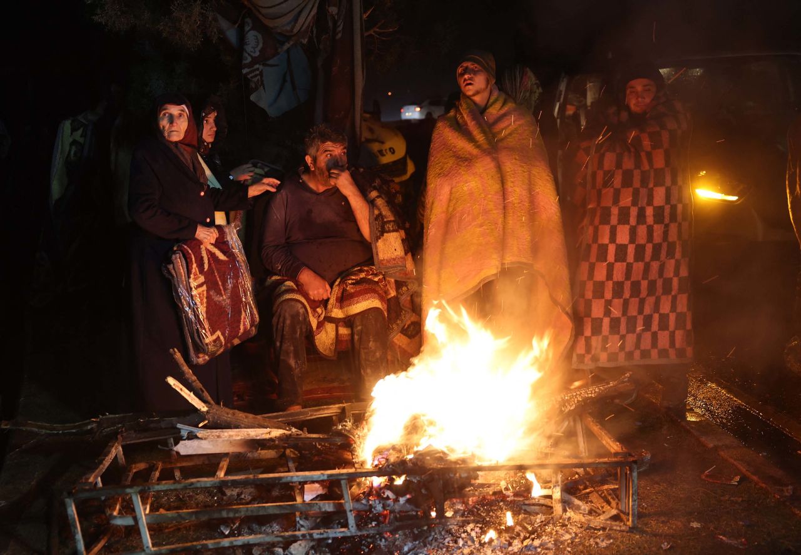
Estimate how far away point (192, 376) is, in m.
3.453
